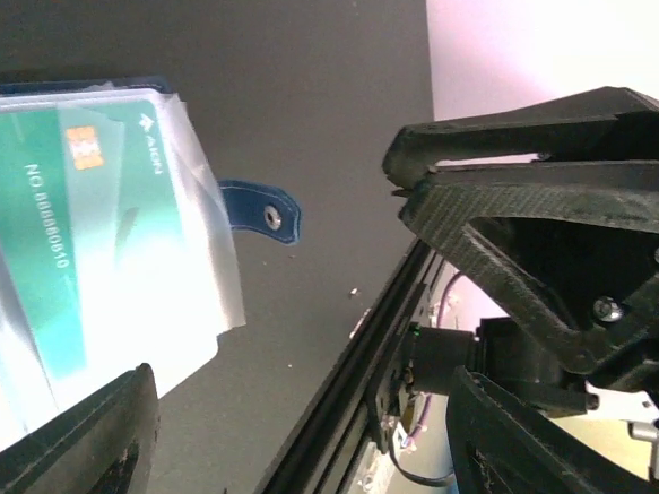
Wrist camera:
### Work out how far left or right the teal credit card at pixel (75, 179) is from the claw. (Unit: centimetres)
left by 6.1

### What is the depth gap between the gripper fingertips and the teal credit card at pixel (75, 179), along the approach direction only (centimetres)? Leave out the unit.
4.0

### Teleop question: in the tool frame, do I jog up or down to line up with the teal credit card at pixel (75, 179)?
up

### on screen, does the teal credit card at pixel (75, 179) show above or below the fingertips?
above

